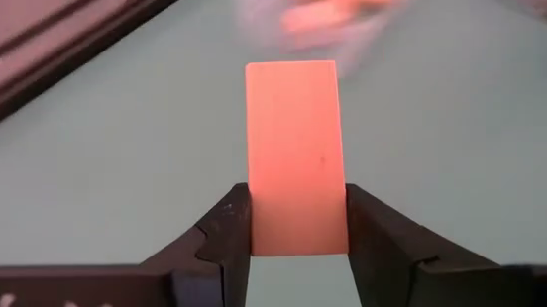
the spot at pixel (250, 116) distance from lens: 0.10 metres
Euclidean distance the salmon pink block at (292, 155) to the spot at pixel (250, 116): 0.02 metres
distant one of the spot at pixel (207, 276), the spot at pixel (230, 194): The spot at pixel (230, 194)
